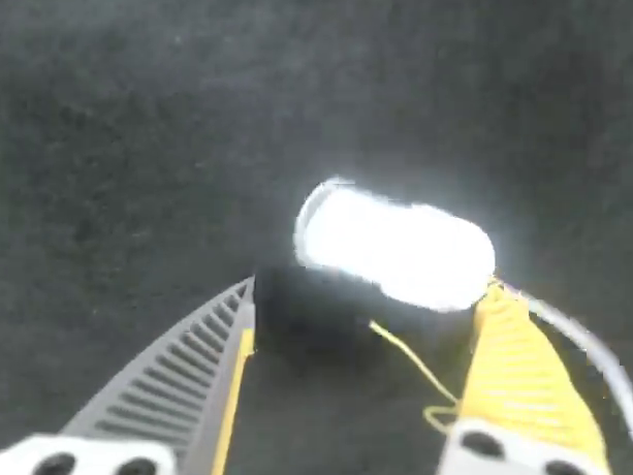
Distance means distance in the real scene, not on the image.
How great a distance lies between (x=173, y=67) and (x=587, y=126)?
0.087 metres

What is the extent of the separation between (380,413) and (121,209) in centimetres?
10.1

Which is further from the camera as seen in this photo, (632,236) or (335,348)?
(335,348)

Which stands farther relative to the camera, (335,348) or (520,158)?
(335,348)

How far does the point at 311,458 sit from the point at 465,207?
0.108m

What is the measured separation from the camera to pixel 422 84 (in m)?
0.096

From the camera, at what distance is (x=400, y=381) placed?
0.144 m

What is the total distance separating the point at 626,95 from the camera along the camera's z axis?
0.096m

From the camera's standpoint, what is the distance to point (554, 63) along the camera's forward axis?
0.305 feet

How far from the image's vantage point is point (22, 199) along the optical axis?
0.370 ft

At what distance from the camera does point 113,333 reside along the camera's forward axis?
0.137 metres

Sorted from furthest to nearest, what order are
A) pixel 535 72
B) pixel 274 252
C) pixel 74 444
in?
1. pixel 274 252
2. pixel 535 72
3. pixel 74 444

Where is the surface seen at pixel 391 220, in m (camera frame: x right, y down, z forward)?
(0.018, -0.004, 0.109)

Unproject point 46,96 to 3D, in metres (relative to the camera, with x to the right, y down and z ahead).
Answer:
(-0.057, -0.030, 0.099)

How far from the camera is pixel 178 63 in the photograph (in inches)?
3.72

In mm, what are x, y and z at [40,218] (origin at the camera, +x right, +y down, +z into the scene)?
(-68, -5, 115)

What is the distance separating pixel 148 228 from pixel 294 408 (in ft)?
0.250

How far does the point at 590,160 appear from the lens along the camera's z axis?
10.3 cm

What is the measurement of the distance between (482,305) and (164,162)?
0.085m

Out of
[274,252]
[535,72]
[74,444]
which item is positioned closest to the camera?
[74,444]

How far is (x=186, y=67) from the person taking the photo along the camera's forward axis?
0.311ft

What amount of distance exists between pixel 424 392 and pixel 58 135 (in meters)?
0.122

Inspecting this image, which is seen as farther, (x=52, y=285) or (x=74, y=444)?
(x=52, y=285)
